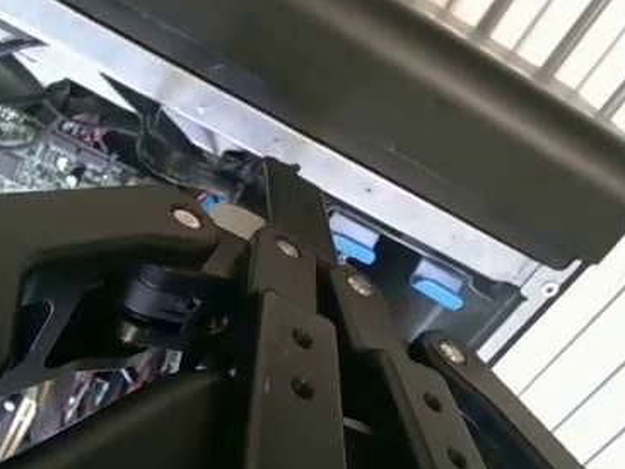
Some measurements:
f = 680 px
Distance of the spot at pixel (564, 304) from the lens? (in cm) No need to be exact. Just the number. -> 40
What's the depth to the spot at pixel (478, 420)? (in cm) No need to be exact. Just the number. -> 12
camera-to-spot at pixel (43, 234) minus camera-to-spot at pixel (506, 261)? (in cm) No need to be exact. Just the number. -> -10
